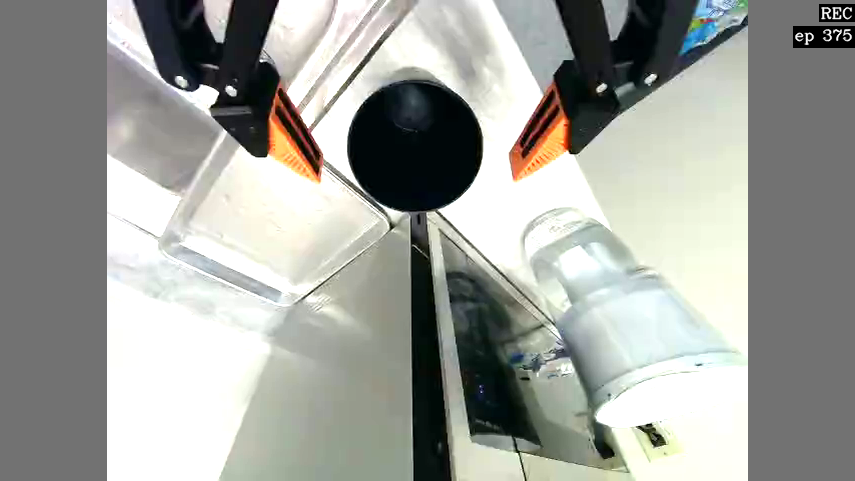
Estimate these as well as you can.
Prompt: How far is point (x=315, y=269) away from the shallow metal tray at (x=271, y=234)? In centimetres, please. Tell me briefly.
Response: Roughly 9.8 centimeters.

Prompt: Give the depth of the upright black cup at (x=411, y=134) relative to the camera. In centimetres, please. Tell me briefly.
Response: It's about 28.8 centimeters away.

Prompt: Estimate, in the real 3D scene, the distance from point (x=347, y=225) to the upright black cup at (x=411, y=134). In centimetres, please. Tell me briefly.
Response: approx 18.4 centimeters

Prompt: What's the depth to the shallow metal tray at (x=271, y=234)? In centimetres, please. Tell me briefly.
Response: It's about 40.1 centimeters away.

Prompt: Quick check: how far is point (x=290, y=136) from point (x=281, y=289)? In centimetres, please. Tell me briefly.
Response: Just about 44.4 centimeters.

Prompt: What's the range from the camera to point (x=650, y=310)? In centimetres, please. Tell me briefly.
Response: The depth is 22.3 centimeters.

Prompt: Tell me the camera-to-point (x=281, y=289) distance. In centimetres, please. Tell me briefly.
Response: 48.5 centimeters.

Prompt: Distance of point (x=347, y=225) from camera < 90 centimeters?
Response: yes

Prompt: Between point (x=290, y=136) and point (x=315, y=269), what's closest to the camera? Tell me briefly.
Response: That would be point (x=290, y=136).

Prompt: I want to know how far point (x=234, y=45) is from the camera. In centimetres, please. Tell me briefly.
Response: The depth is 8.6 centimeters.

